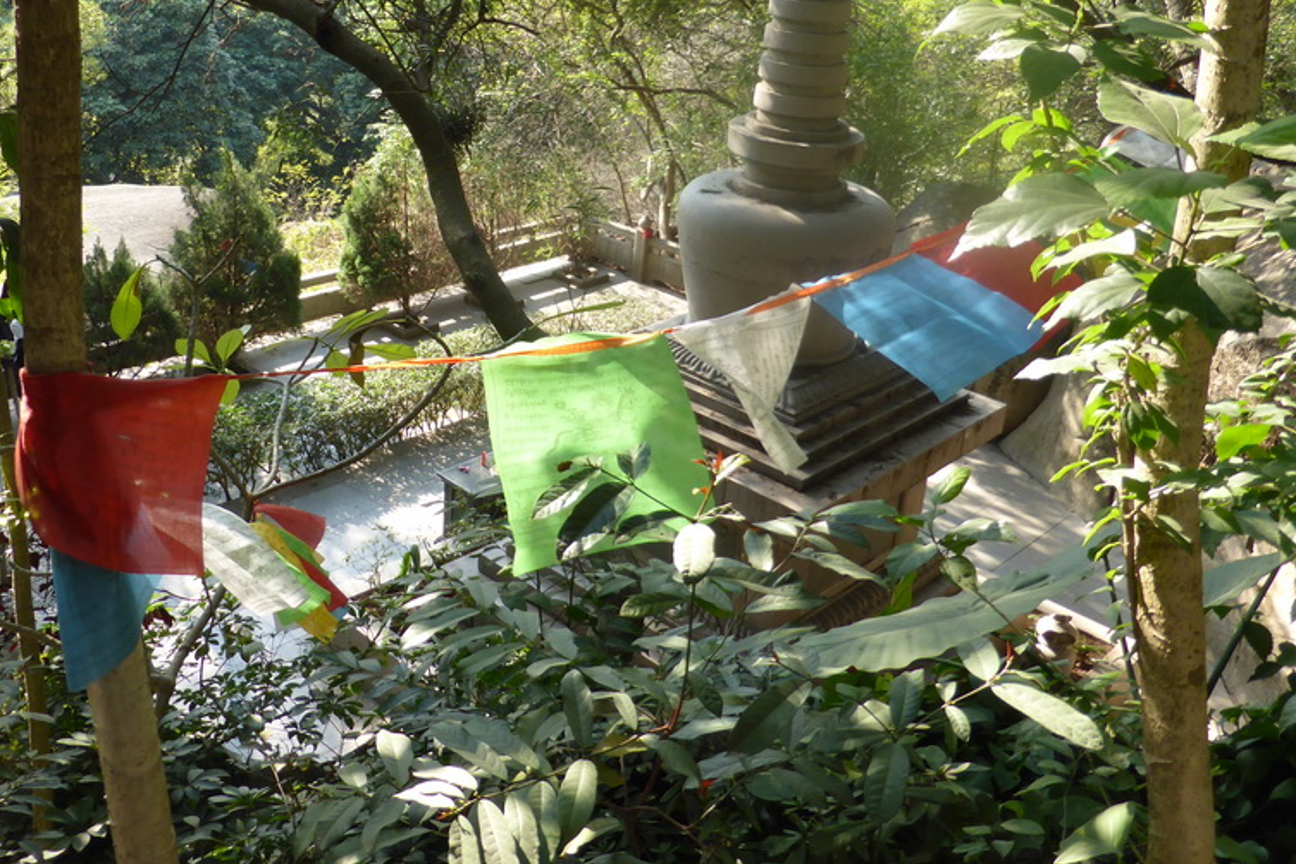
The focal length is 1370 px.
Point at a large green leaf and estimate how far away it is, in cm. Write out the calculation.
Position in the image: (940, 622)
Edges: (806, 665), (1088, 568)
Size in the image = sqrt((1088 - 806)^2 + (665 - 568)^2) = 298 px
Physical size: about 38.9 cm
Depth = focal length * physical size / size in the image = 1370 * 38.9 / 298 = 178.8 cm
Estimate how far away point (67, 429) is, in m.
1.76
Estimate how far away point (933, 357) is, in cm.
293.4
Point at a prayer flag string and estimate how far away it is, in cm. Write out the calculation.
Position in the image: (539, 427)
Edges: (45, 539), (1054, 293)
Size in the image = sqrt((1054 - 45)^2 + (539 - 293)^2) = 1039 px
Physical size: about 183.7 cm
Depth = focal length * physical size / size in the image = 1370 * 183.7 / 1039 = 242.2 cm
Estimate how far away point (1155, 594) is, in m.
1.61
